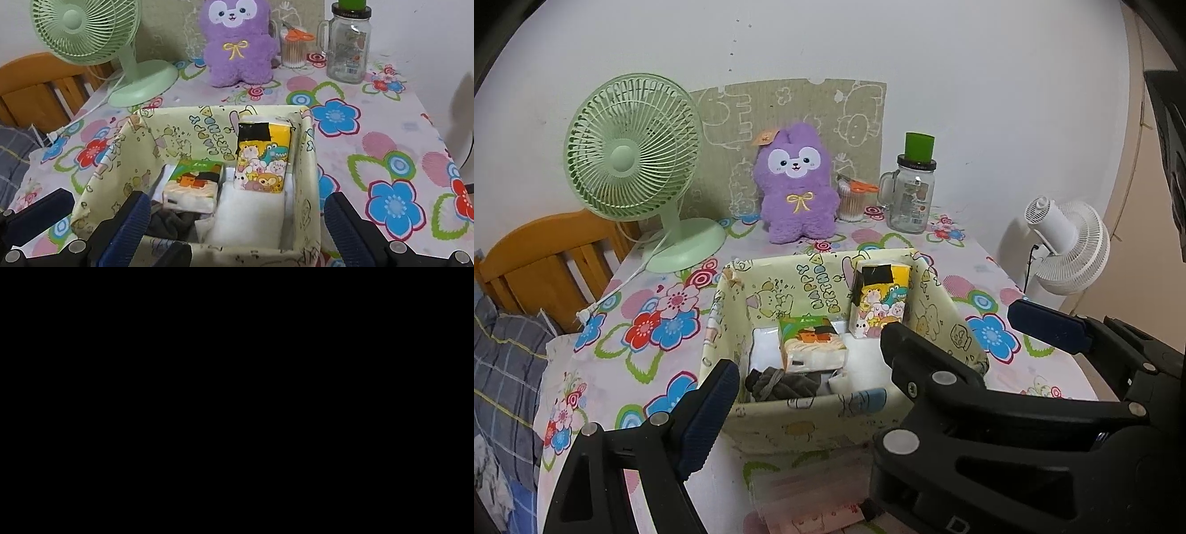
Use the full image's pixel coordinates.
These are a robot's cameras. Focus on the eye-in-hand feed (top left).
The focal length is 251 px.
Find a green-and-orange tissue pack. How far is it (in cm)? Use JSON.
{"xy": [194, 188], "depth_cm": 23.4}
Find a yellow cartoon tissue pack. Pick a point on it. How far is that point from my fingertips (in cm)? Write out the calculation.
Where the fingertips would meet: pixel (238, 196), depth ≈ 12.9 cm
Yellow cartoon tissue pack: pixel (262, 157), depth ≈ 23.8 cm
Forward = object depth - fingertip depth = 23.8 - 12.9 = 10.9 cm
Right of the fingertips ≈ 2.4 cm
Down from the fingertips ≈ -0.8 cm
Straight-line distance = √(forward² + right² + down²) = √(10.9² + 2.4² + (-0.8)²) = 11.2 cm
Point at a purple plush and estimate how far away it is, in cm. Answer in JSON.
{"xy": [238, 32], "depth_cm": 42.2}
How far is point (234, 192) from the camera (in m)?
0.25
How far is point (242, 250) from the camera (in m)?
0.14
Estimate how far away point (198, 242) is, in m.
0.23
